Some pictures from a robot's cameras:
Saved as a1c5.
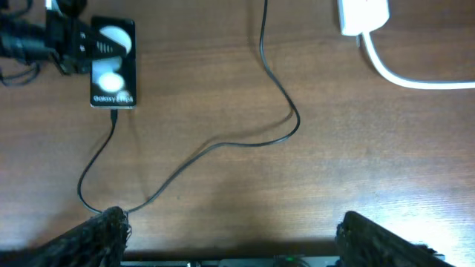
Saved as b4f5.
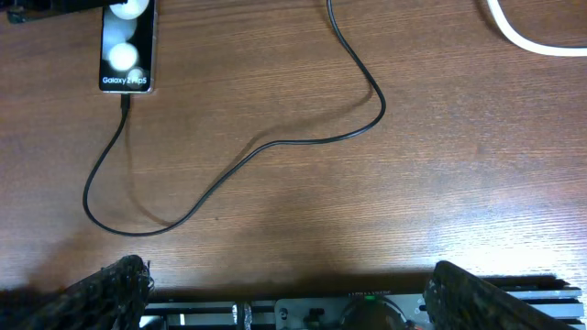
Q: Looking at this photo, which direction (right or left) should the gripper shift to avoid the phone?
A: right
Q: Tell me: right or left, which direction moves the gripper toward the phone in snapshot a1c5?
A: left
